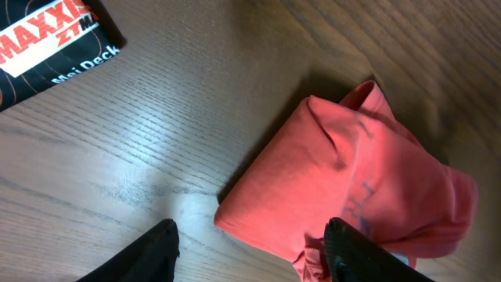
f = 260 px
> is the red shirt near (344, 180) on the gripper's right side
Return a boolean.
True
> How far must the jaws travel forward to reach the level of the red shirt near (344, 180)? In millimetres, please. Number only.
122
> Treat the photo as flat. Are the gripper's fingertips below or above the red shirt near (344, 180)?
Below
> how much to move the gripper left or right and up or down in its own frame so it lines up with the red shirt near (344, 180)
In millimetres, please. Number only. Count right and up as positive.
84, -62
